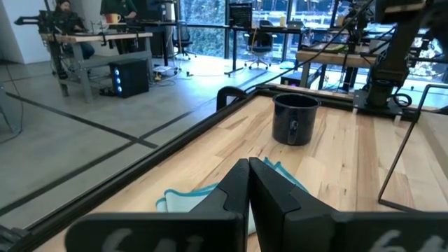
How much approach distance remains between the fingertips and the black mug at (295, 118)?
14 inches
What's the left-right separation from the fingertips to the black mug at (295, 118)?
5 inches to the right
